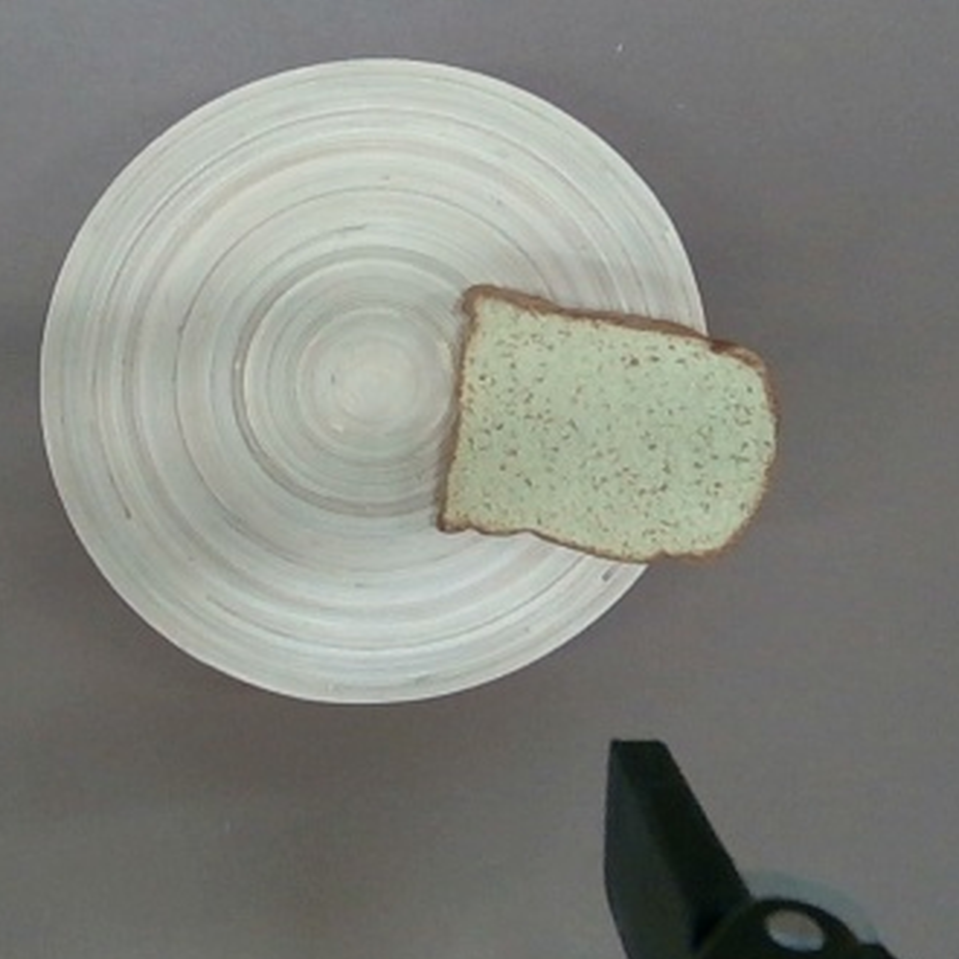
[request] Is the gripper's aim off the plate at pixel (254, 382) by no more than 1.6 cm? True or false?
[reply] False
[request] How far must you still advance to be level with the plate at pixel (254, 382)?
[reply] Roughly 36.6 cm
